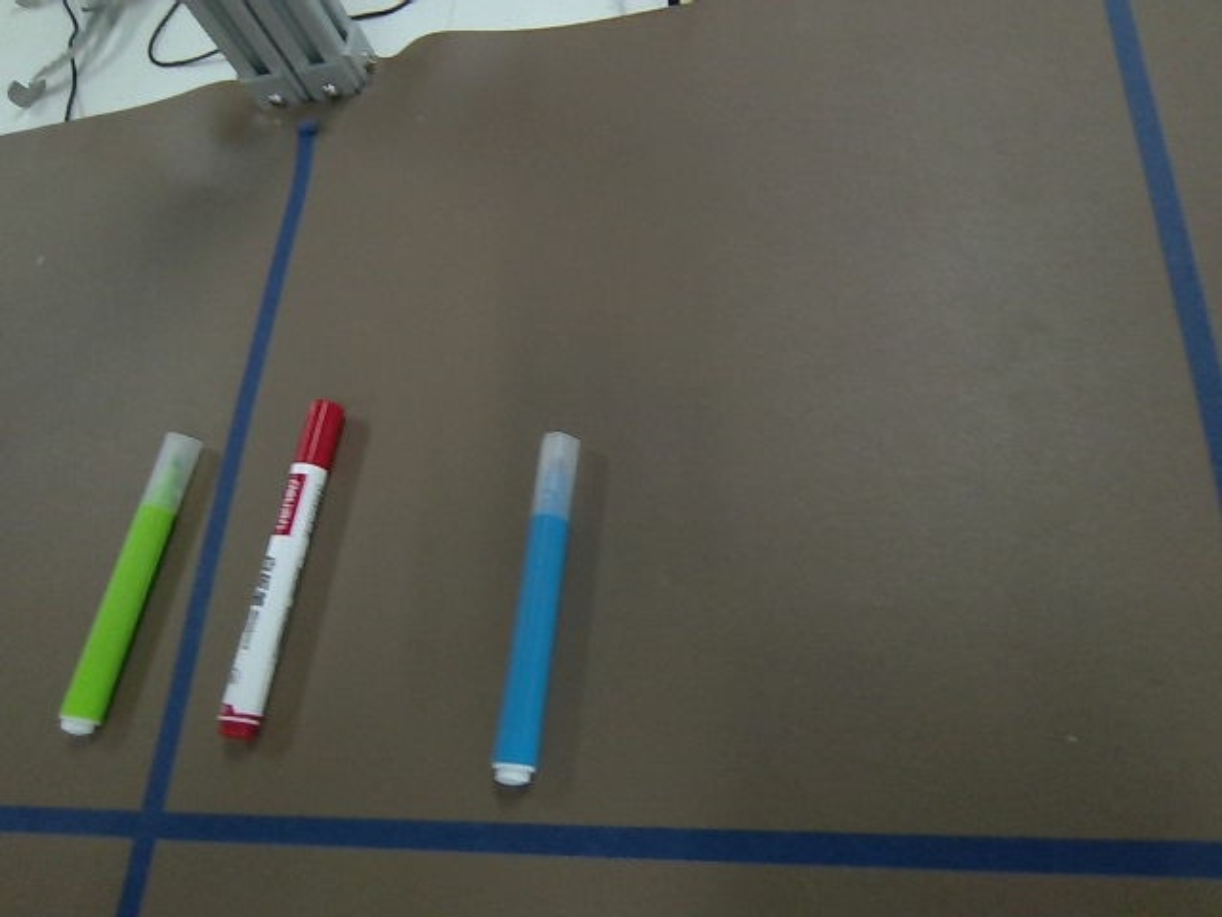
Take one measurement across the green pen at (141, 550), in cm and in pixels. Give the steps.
True span ≈ 13.5 cm
Edge pixels: (75, 733), (183, 435)
Apparent span = sqrt((183 - 75)^2 + (733 - 435)^2) = 317 px
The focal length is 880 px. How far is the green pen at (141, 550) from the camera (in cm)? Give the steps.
Depth = focal length * true span / apparent span = 880 * 13.5 / 317 = 37.5 cm
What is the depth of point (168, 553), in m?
0.40
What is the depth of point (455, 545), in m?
0.36
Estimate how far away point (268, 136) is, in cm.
49.3
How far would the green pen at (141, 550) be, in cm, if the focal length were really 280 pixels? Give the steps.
Depth = focal length * true span / apparent span = 280 * 13.5 / 317 = 11.9 cm
